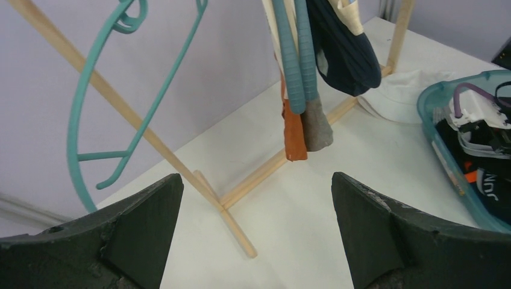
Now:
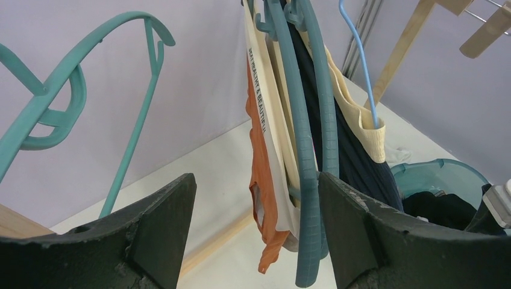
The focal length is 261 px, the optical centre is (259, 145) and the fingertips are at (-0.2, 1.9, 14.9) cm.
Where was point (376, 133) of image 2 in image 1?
[349, 8]
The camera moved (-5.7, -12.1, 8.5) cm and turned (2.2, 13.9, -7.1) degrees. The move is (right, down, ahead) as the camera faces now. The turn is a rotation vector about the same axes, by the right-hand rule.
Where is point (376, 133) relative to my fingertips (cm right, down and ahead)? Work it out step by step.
In image 1: (349, 8)
Lens distortion: small
Without the rotation = (349, 8) rotated by (-2.2, -13.9, 7.1) degrees = (296, 35)
Parallax in y = 35 − 133 = -98 px
Pixels from centre = 35 − 145 = -110 px
Depth = (focal length × move down − pixels from centre × move ahead) / parallax = (261 × (-12.1) − (-110) × 8.5) / (-98) = (-3158.1 − (-935)) / (-98) = -2223.1 / (-98) = 22.7 cm
Right of the camera = (x − centre x) × depth / focal length = (376 − 259) × 22.7 / 261 = 10.2 cm
Down from the camera = (y − centre y) × depth / focal length = (133 − 145) × 22.7 / 261 = -1.0 cm
Offset = (right, down, depth) − fingertips = (10.2, -1.0, 22.7) − (-0.2, 1.9, 14.9) = (10.4, -2.9, 7.8) cm
Between the fingers? no
